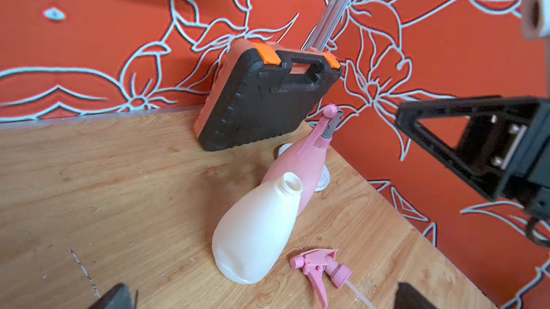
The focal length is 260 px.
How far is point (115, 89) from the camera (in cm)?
42.6
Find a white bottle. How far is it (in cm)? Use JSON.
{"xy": [254, 228], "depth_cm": 27.2}
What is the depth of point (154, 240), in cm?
30.8
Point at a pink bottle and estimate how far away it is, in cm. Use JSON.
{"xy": [302, 160], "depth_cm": 35.6}
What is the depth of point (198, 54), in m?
0.50
